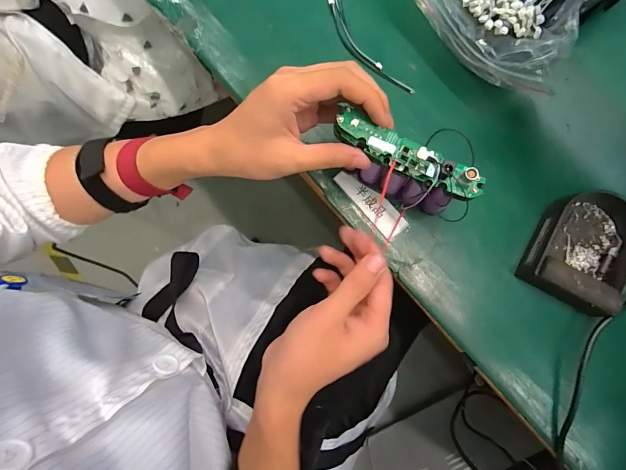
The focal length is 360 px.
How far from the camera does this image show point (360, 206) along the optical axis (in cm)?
34.4

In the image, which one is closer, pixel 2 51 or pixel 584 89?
pixel 584 89

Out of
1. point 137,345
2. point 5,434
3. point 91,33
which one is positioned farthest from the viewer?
point 91,33

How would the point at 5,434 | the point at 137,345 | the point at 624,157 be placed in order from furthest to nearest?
the point at 624,157 > the point at 137,345 > the point at 5,434

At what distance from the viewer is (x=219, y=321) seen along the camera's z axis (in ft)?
1.460

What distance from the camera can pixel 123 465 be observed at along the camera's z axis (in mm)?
225

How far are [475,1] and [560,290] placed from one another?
261 millimetres

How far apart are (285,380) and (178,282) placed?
0.956 feet

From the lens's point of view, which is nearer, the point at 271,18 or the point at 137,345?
the point at 137,345

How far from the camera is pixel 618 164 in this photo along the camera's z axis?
1.133 ft

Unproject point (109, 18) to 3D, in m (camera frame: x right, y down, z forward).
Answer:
(-0.283, -0.301, 0.508)

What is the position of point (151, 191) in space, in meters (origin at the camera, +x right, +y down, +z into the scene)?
(-0.150, -0.041, 0.339)

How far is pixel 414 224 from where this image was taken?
13.31 inches

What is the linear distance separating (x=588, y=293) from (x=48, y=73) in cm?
75.4

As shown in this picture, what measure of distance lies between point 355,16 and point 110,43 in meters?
0.390

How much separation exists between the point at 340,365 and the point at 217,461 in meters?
0.149

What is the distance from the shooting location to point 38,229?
340mm

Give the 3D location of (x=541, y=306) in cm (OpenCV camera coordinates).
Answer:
(21.6, 6.8, 33.0)

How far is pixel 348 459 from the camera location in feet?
1.585

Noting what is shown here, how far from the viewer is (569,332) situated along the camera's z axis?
325mm

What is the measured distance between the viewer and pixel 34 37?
53.7 centimetres

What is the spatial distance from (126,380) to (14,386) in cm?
6.6

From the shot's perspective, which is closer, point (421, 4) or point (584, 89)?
point (421, 4)
